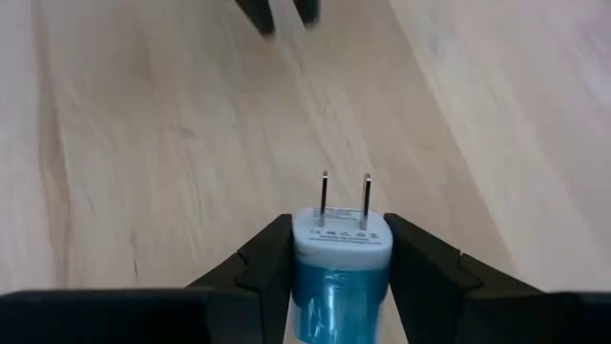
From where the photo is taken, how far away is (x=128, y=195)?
0.453 ft

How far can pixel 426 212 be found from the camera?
0.149 metres

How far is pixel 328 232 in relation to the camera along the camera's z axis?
0.090 metres

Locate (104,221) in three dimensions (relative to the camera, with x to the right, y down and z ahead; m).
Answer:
(-0.089, 0.021, 0.135)

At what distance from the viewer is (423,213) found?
14.8 centimetres

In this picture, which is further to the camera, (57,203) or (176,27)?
(176,27)

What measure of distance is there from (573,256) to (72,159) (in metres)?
0.242

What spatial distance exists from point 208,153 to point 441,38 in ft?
0.472

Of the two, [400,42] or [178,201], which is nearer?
[178,201]

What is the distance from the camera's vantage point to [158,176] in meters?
0.142

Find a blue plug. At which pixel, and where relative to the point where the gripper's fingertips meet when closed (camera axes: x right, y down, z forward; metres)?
(341, 258), offset (-0.001, 0.004, -0.026)

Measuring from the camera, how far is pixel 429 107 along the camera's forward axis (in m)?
0.163

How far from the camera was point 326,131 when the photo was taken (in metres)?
0.155

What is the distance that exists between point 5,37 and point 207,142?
4.51 inches

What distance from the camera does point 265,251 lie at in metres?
0.075

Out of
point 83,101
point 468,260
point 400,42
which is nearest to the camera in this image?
point 468,260

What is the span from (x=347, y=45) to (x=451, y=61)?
59 mm

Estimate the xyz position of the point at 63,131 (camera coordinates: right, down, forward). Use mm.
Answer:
(-114, -20, 143)
